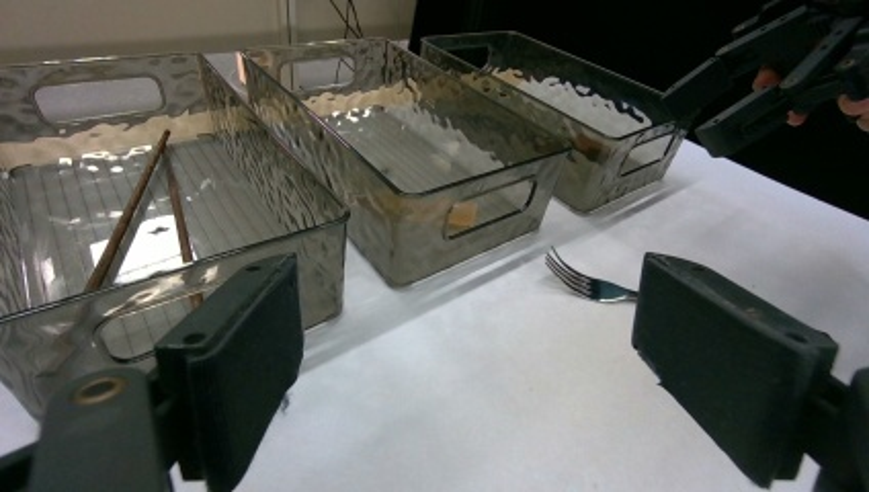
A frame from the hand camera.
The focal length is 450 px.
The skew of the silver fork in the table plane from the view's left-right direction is 38 deg.
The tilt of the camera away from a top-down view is 51 deg.
